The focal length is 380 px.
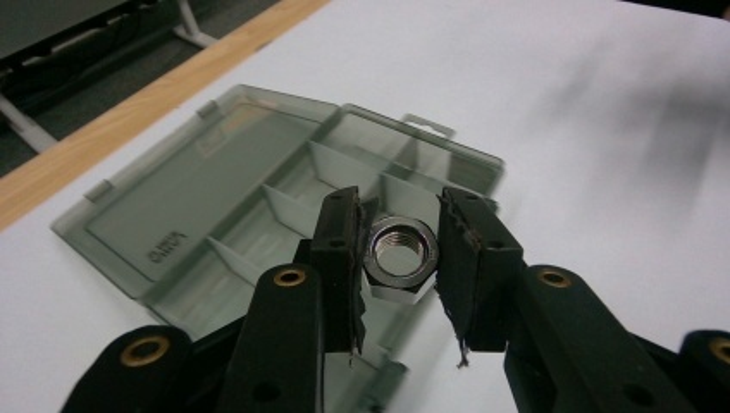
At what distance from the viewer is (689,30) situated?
0.39 meters

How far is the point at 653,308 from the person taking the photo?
22.2cm

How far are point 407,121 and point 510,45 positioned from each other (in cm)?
16.4

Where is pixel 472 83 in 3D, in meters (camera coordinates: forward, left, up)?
(0.363, -0.105, 0.120)

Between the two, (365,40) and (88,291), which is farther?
(365,40)

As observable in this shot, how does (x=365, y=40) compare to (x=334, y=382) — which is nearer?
(x=334, y=382)

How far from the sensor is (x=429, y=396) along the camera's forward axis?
20.1 cm

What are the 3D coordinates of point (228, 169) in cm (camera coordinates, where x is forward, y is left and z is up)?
(31.0, 11.4, 3.1)

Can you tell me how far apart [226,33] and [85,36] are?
0.71 m

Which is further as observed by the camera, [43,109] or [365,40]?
[43,109]

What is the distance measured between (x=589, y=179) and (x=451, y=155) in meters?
0.11

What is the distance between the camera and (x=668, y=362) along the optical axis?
5.8cm

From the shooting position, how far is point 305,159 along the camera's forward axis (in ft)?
0.91

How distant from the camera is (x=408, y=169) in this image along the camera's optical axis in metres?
0.30

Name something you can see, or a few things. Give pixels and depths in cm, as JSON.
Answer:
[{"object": "open compartment box", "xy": [260, 207], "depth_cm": 26.8}]

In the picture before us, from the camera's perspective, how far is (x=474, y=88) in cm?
35.8

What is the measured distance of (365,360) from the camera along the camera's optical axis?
0.21 metres

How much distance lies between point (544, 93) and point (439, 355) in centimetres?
26.4
